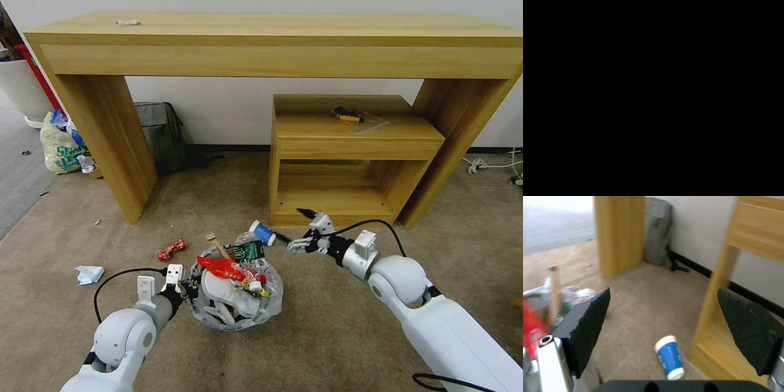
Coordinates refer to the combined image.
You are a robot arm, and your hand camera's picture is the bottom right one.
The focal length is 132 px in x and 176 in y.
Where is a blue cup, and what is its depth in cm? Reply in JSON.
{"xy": [670, 357], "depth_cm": 49.8}
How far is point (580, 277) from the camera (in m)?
0.910
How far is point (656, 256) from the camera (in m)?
1.069
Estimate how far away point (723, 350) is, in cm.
49.4
